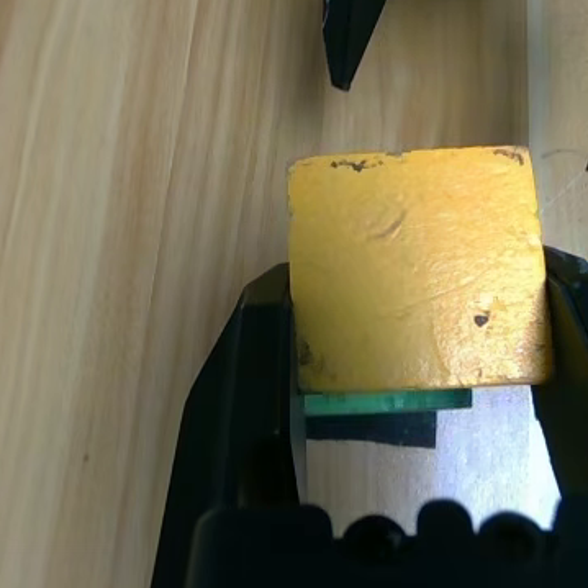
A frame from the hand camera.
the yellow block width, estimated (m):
0.043
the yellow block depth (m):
0.111
